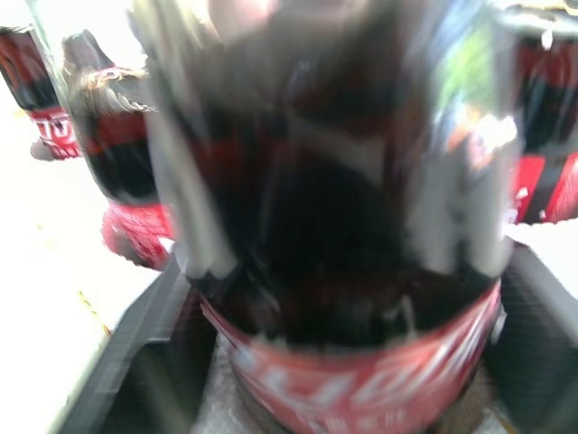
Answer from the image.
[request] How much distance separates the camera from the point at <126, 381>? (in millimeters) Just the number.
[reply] 55
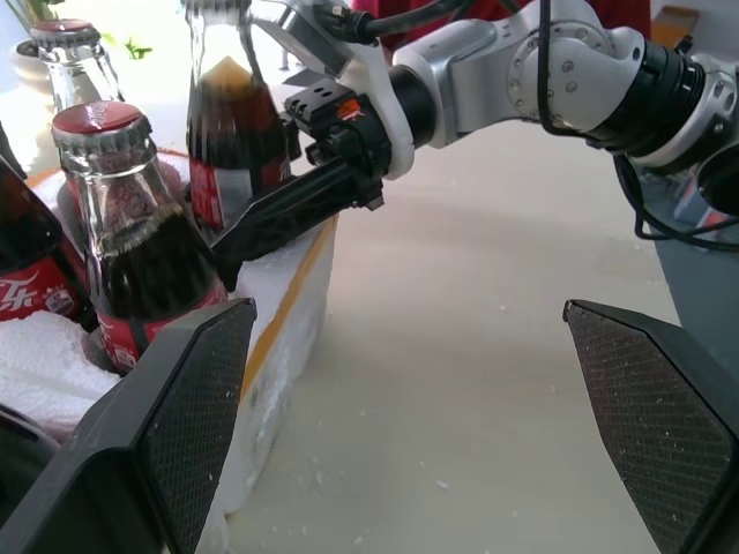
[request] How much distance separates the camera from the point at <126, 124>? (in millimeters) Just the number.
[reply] 143
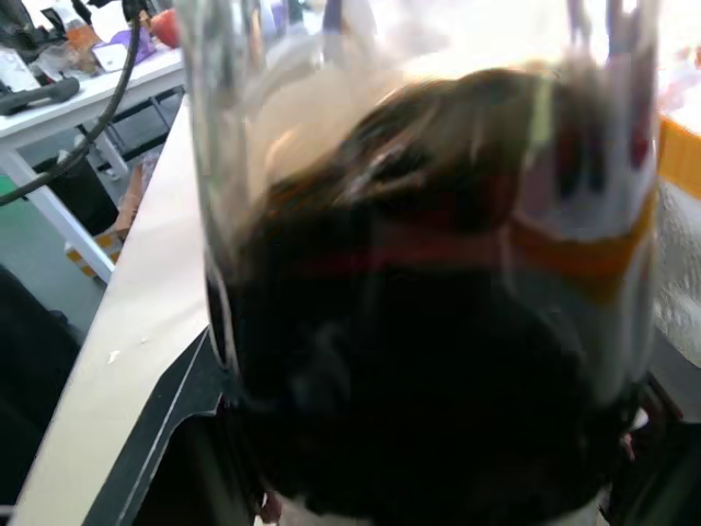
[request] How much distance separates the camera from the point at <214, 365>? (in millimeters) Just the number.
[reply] 67
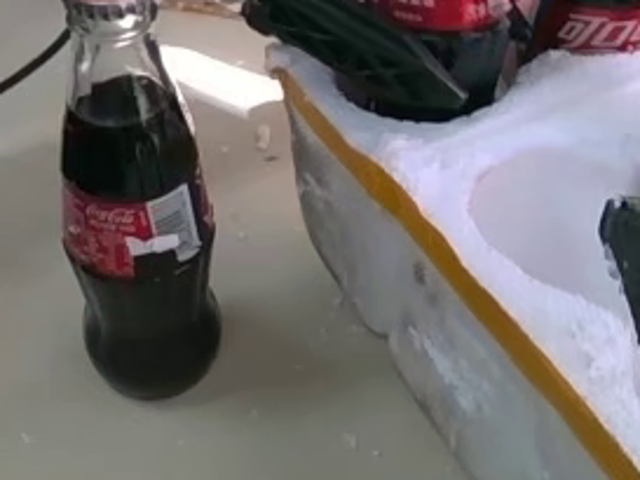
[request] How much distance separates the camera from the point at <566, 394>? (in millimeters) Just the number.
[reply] 266
